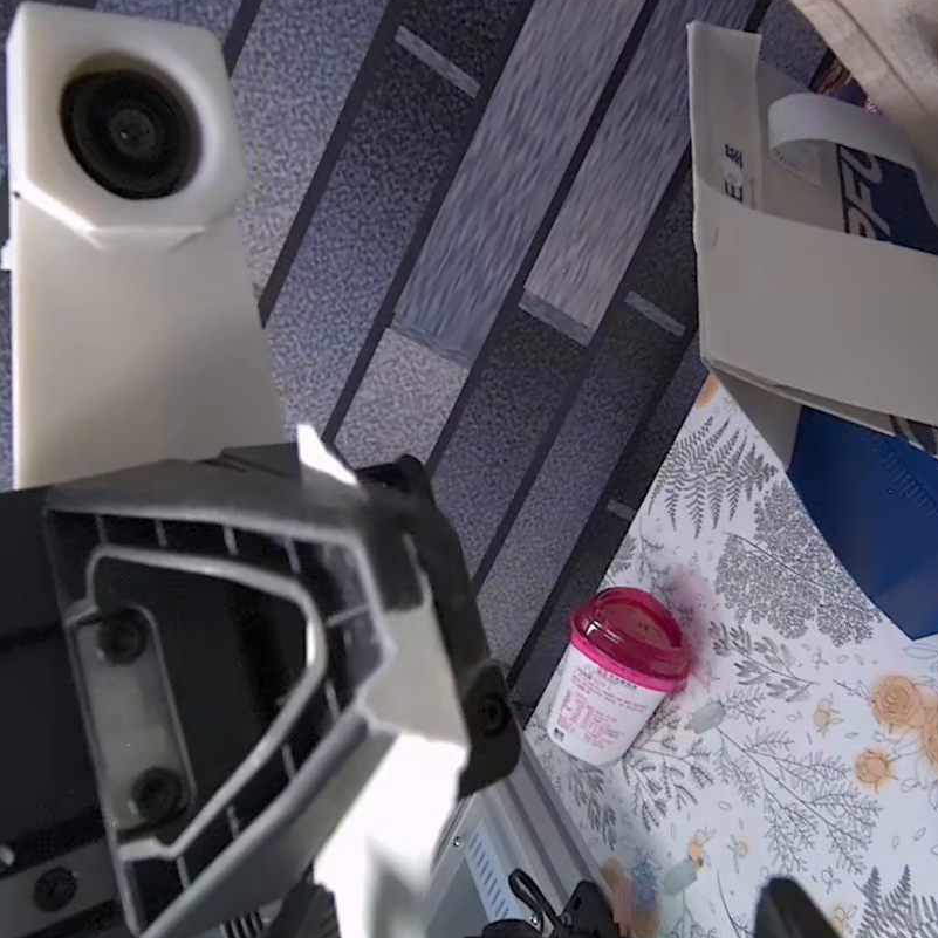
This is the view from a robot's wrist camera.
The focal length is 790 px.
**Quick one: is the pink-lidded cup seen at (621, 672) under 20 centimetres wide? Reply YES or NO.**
YES

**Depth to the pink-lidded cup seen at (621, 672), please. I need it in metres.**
0.569 metres

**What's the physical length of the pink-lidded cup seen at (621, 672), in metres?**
0.131 metres

